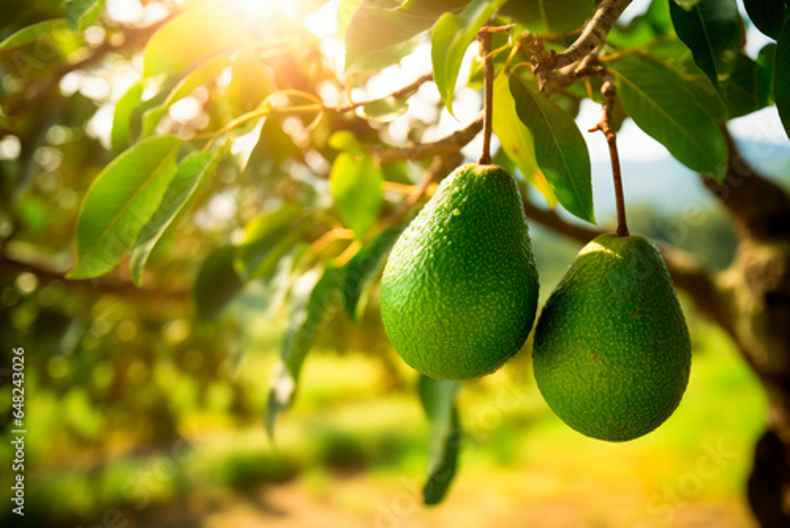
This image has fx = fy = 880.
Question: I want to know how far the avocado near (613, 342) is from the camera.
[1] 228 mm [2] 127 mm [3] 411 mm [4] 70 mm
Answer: [3]

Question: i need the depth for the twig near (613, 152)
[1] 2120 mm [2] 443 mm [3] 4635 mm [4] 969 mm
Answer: [2]

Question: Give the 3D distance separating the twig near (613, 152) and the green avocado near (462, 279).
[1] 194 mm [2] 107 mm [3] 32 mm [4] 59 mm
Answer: [2]

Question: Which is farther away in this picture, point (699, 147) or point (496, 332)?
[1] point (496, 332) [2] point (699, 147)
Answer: [2]

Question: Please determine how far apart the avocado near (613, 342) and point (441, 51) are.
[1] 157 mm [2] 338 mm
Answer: [1]

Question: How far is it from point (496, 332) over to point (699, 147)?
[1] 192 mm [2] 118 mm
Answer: [1]

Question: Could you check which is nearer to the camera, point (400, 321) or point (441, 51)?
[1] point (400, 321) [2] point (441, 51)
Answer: [2]

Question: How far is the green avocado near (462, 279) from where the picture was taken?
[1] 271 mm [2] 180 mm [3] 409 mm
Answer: [3]

